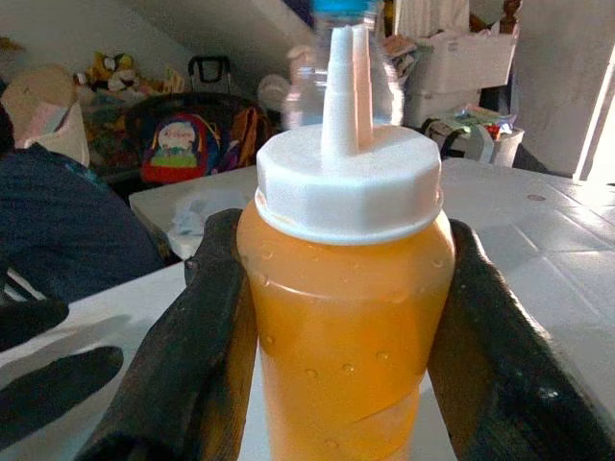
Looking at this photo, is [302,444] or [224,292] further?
[302,444]

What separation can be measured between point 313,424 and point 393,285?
0.138ft

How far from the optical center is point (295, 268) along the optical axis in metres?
0.066

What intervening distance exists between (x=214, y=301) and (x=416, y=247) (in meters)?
0.035

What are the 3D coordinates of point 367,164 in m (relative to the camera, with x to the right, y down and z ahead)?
(0.010, -0.010, 0.062)

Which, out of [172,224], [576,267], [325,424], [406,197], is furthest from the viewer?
[172,224]

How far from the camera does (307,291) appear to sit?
6.4 cm

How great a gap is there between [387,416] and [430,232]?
0.042 m

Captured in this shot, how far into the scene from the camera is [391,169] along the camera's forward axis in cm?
6.0

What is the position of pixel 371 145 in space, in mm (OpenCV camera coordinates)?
(12, -14, 69)

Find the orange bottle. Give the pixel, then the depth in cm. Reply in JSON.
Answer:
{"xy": [347, 317], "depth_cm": 6.4}

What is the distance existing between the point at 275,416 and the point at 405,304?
0.164 feet

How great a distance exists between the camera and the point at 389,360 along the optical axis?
71mm

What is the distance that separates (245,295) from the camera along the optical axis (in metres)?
0.066

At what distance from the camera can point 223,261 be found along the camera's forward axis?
0.070 metres

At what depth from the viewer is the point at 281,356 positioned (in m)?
0.077

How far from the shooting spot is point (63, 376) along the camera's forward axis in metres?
0.195

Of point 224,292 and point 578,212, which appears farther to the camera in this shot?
point 578,212
